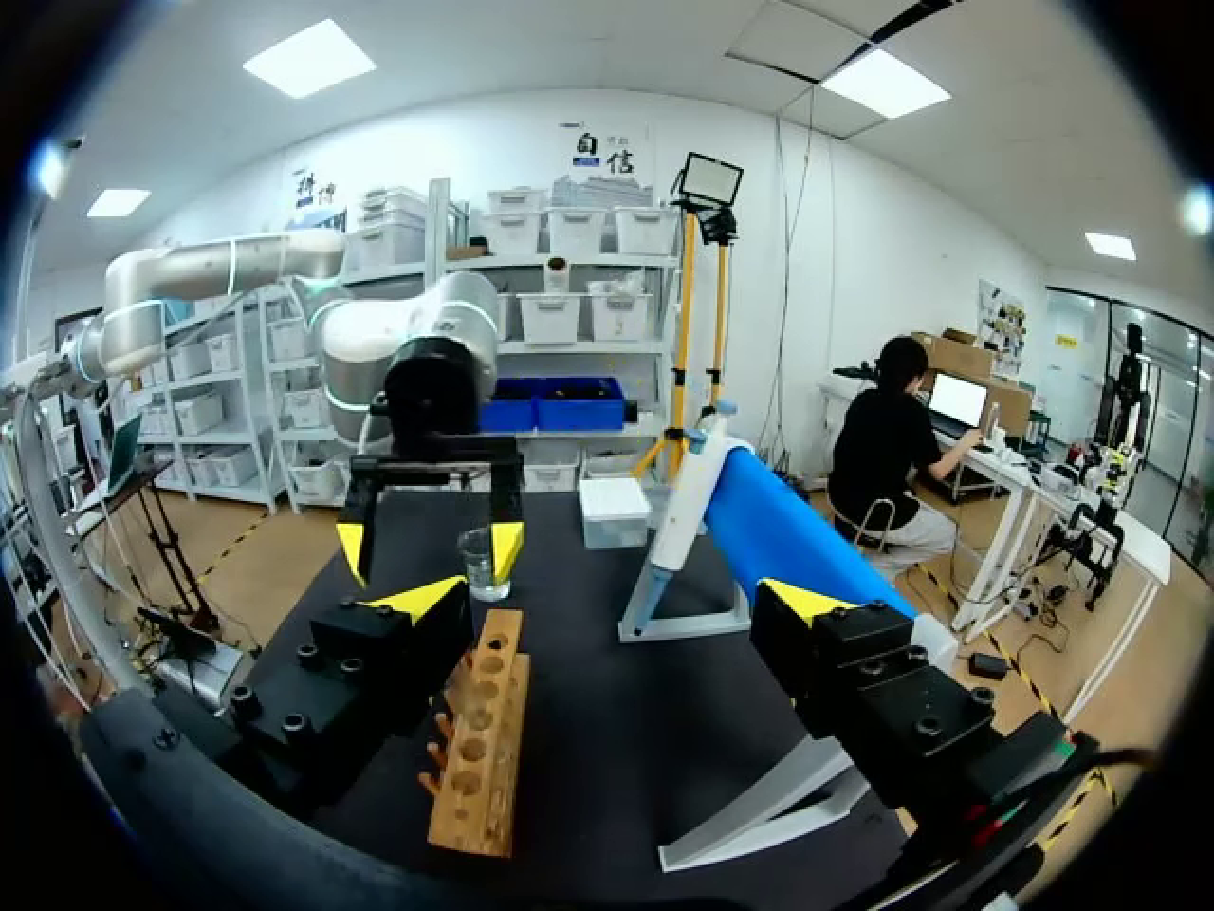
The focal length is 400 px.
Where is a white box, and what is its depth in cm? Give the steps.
Pixel: (551, 314)
Endpoints: (522, 318), (577, 318)
Span in pixels = 577 − 522 = 55 px
Real span ≈ 24.8 cm
Distance from the camera = focal length × real span / span in pixels = 400 × 24.8 / 55 = 180.4 cm
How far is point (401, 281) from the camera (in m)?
2.037
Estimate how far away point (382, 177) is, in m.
1.820
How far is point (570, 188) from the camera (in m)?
2.011
